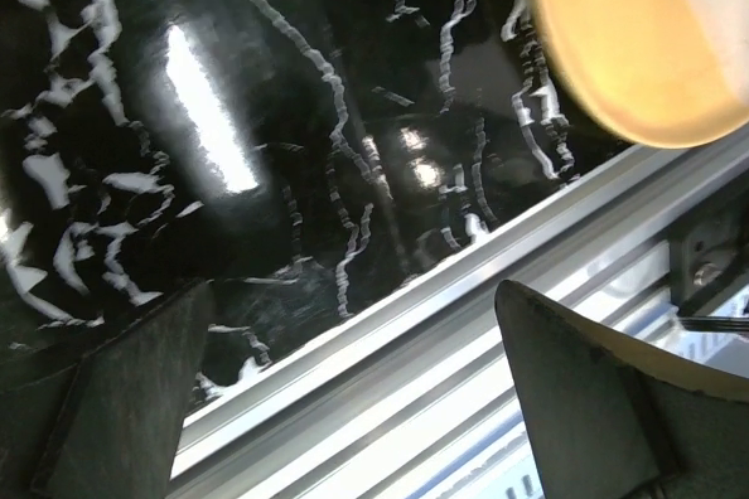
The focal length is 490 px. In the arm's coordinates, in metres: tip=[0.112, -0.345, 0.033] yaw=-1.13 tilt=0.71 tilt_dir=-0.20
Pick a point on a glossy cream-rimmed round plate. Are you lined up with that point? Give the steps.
Glossy cream-rimmed round plate: pixel (647, 13)
Spot straight below the gripper: (324, 268)
Gap right in the picture: about 0.131 m
Gap up in the picture: about 0.088 m
Picture right, in the arm's axes = (cos(yaw), sin(yaw)) = (cos(-1.13), sin(-1.13)) = (0.427, -0.904)
Picture up, in the arm's axes = (-sin(yaw), cos(yaw)) = (0.904, 0.427)
Move = gap right * picture right + gap up * picture up = 0.131 * (0.427, -0.904) + 0.088 * (0.904, 0.427) = (0.135, -0.081) m
New position = tip + move = (0.112, -0.345) + (0.135, -0.081) = (0.247, -0.426) m
Length of the move = sqrt(0.135^2 + (-0.081)^2) = 0.157 m
Lined up (within 0.02 m)? 0.157 >= 0.02, so no
